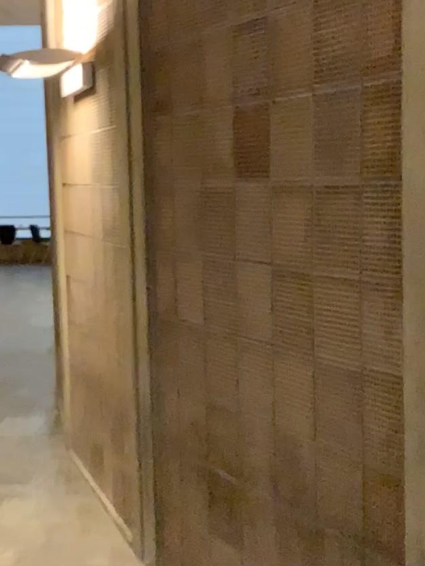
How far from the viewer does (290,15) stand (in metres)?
3.14

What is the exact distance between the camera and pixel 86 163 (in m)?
4.96

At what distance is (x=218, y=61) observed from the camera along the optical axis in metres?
3.58

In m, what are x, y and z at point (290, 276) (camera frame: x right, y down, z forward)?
(0.23, -0.02, 3.22)

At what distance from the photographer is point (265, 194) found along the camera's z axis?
3.34 m

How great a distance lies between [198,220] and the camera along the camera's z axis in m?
3.80

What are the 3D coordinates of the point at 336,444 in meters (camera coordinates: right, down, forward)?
(0.35, 0.45, 3.05)

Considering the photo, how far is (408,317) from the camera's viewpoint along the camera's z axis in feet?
8.64

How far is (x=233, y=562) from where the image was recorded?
3698 mm

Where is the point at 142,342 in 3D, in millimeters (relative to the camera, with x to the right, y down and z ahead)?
(-279, 238, 4368)

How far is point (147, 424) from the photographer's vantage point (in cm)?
436

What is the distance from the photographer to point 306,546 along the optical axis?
3241 millimetres
